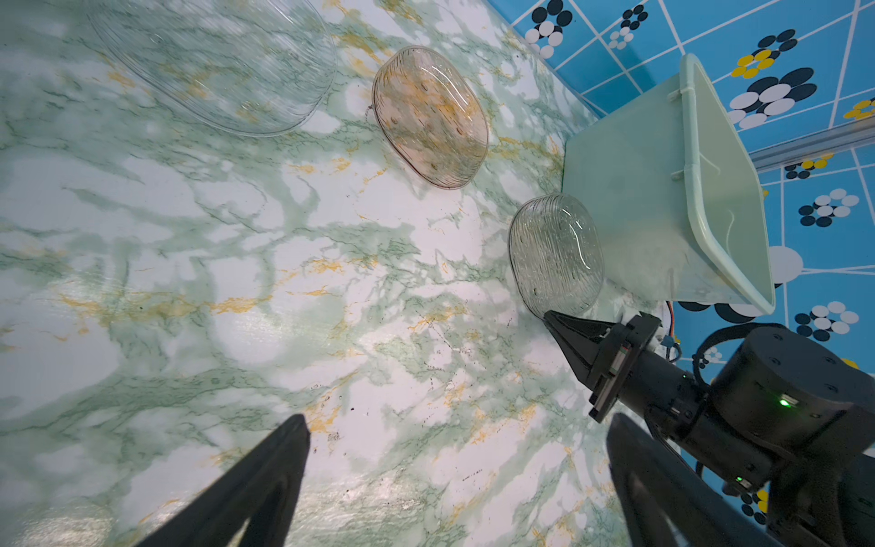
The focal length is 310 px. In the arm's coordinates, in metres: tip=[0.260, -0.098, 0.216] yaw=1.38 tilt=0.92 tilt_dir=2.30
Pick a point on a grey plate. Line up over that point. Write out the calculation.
Grey plate: pixel (556, 255)
Where the gripper would land: (298, 368)
Gap right in the picture: about 0.356 m
Gap up in the picture: about 0.135 m
Picture right, in the arm's axes = (cos(yaw), sin(yaw)) = (cos(1.38), sin(1.38)) = (0.190, 0.982)
Picture up, in the arm's axes = (-sin(yaw), cos(yaw)) = (-0.982, 0.190)
Move = gap right * picture right + gap up * picture up = 0.356 * (0.190, 0.982) + 0.135 * (-0.982, 0.190) = (-0.065, 0.375) m
Goal = tip + move = (0.260, -0.098) + (-0.065, 0.375) = (0.195, 0.277) m
Distance to move = sqrt((-0.065)^2 + 0.375^2) = 0.381 m
Lined up before the move (within 0.02 m)? 0.381 >= 0.02, so no
